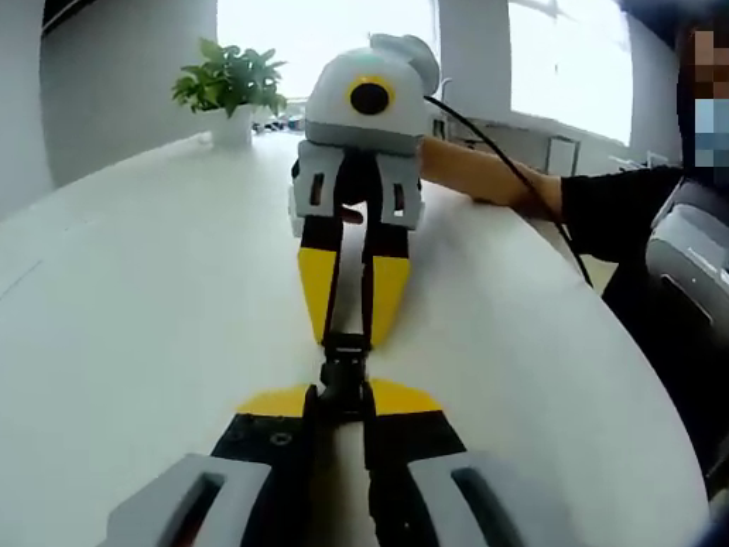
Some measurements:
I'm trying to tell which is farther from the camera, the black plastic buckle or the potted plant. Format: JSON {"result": "potted plant"}
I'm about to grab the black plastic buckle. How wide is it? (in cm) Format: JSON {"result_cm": 2.0}
